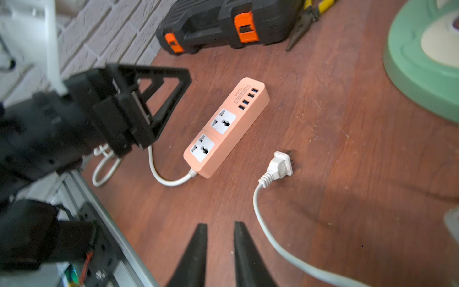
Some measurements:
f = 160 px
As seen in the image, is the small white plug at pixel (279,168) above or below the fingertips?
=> above
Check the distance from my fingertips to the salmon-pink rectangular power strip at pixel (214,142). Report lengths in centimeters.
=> 15.0
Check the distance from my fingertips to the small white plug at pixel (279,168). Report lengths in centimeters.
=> 11.7
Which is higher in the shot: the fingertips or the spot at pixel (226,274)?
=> the fingertips
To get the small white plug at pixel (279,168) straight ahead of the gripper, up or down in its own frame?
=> down
